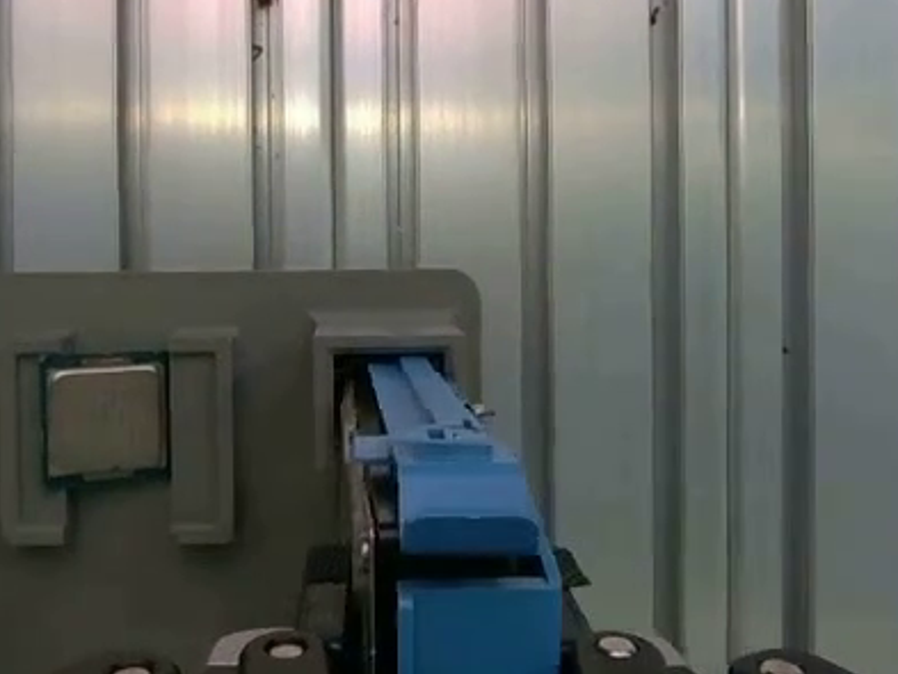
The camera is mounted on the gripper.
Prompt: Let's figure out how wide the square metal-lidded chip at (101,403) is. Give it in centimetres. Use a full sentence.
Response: The square metal-lidded chip at (101,403) has a width of 3.2 centimetres.

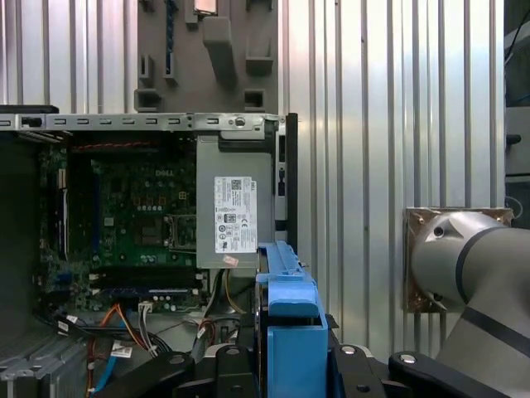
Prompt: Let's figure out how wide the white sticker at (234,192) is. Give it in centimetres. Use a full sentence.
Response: The white sticker at (234,192) has a width of 4.2 centimetres.

